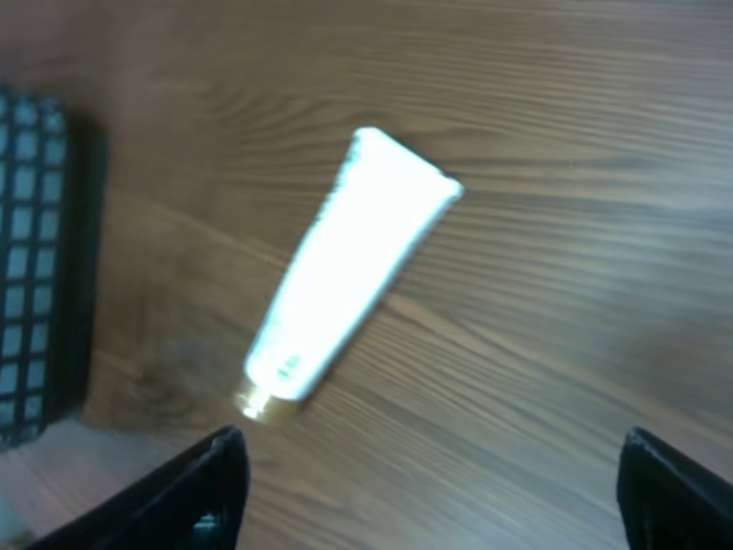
How far do the fingertips need to slide left or right to match up with the gold cap @ 263,407?
Left by 5.0 in.

fingertips to the white tube @ 393,196, forward component along the tool axis only?
8.9 in.

How much more forward travel do the fingers need to be level with the gold cap @ 263,407?
8.7 in.

Please say if the white tube @ 393,196 is on the left or right of the tool.
Left.

